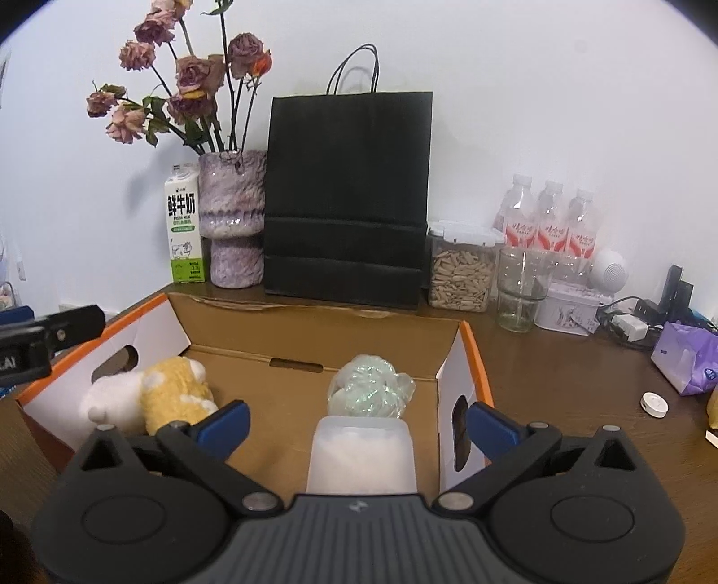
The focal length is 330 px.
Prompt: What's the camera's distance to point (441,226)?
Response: Its depth is about 49.2 cm.

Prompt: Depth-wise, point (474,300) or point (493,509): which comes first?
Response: It looks like point (493,509) is nearer.

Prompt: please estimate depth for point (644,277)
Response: Its depth is about 49.8 cm.

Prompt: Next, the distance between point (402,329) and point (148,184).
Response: It comes to 70.8 cm.

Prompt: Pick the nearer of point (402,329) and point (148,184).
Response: Should be point (402,329).

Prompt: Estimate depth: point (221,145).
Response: The camera is 44.9 cm from point (221,145).

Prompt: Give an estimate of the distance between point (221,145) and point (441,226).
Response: Estimated: 37.6 cm.

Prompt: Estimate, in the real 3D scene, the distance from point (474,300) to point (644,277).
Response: Close to 41.7 cm.

